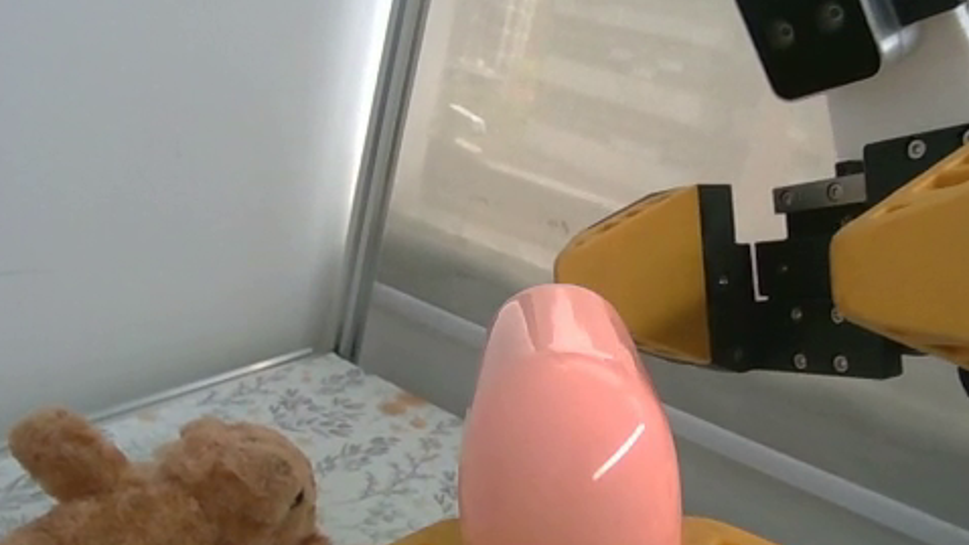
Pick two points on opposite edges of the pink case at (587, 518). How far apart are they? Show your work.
Real span: about 2.0 cm
Opposite edges: (461, 518), (680, 518)
Apparent span = 680 - 461 = 219 px
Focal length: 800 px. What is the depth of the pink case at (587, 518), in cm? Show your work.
Distance = focal length * real span / apparent span = 800 * 2.0 / 219 = 7.3 cm
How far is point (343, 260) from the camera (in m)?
0.971
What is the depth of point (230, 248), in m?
0.842
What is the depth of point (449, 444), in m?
0.805
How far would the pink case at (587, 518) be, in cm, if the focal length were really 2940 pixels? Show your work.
Distance = focal length * real span / apparent span = 2940 * 2.0 / 219 = 26.8 cm
